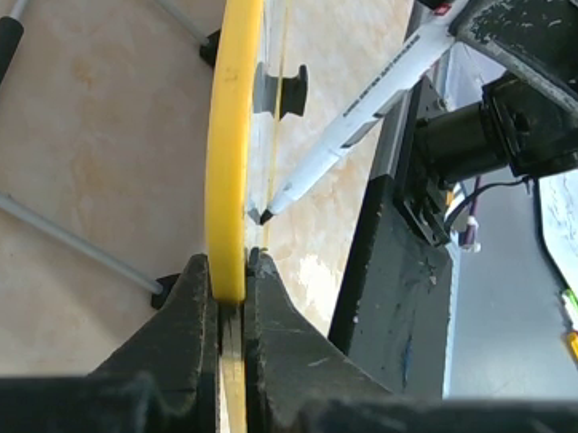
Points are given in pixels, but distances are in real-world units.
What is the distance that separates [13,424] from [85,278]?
21.6 centimetres

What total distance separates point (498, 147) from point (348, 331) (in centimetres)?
23.0

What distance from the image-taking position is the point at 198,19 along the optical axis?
0.349 m

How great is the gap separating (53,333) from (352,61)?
374 mm

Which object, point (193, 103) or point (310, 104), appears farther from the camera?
point (310, 104)

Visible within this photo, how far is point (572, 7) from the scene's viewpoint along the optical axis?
0.569ft

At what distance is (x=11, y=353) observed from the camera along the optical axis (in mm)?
205

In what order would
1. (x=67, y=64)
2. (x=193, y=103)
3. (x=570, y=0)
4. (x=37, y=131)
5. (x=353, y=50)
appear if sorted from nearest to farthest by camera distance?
(x=570, y=0), (x=37, y=131), (x=67, y=64), (x=193, y=103), (x=353, y=50)

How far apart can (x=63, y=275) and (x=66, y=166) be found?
45 mm

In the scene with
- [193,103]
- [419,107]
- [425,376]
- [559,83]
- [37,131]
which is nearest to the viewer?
[559,83]

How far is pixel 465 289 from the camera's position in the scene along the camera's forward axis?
0.588 meters

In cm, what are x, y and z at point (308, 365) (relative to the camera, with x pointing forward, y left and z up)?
(8.4, -0.2, -2.0)

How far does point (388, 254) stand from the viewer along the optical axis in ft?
1.541

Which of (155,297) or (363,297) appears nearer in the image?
(155,297)

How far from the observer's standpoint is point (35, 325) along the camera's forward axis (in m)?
0.215

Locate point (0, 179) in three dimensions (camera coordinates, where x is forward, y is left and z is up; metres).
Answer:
(0.217, 0.105, 0.013)

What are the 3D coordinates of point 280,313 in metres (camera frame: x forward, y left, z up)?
(0.106, 0.002, -0.016)

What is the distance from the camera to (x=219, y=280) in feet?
0.357

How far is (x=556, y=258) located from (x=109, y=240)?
78.0 centimetres

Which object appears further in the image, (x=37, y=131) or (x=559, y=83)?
(x=37, y=131)

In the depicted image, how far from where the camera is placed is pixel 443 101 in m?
0.668

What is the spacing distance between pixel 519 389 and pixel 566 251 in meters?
0.388

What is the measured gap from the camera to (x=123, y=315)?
25.0cm
